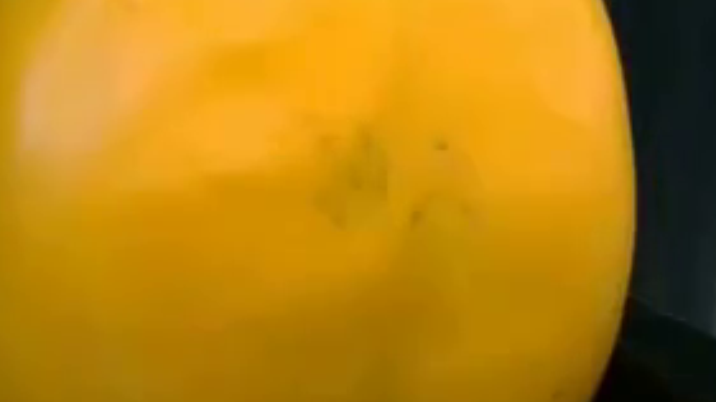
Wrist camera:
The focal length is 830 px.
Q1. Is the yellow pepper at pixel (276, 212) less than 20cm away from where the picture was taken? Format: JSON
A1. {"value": true}

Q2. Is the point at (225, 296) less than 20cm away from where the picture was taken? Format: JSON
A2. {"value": true}

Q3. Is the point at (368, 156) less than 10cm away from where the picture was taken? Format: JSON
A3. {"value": true}

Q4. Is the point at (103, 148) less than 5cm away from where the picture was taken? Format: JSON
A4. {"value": false}

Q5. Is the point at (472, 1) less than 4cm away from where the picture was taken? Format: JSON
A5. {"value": false}

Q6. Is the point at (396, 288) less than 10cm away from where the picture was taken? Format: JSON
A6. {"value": true}

